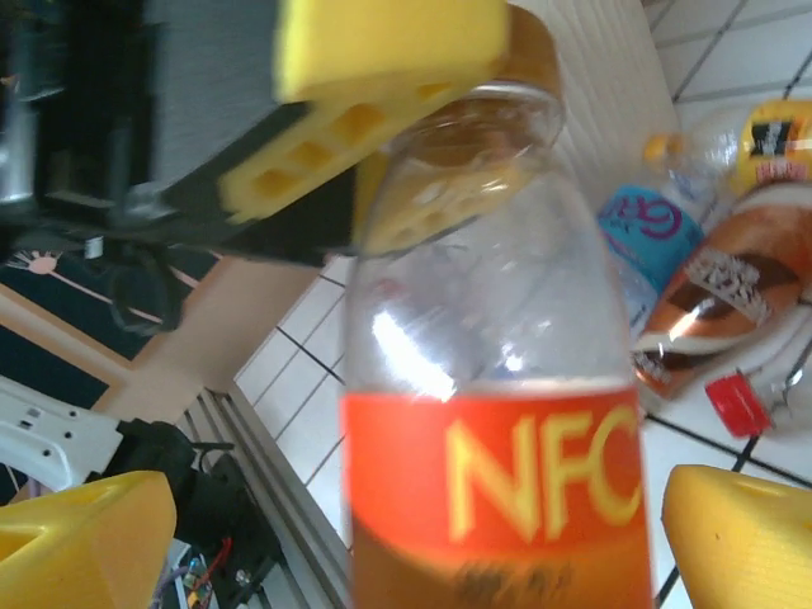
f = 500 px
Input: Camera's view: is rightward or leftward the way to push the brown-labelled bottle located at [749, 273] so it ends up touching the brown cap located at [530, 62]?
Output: Leftward.
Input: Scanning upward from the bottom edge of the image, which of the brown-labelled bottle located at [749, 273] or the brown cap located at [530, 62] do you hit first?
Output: The brown-labelled bottle.
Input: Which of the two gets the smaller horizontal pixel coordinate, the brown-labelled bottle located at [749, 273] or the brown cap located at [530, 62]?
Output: The brown cap.
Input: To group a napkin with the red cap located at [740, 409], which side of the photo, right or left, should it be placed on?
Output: Right.
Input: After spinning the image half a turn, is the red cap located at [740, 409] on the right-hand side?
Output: No.
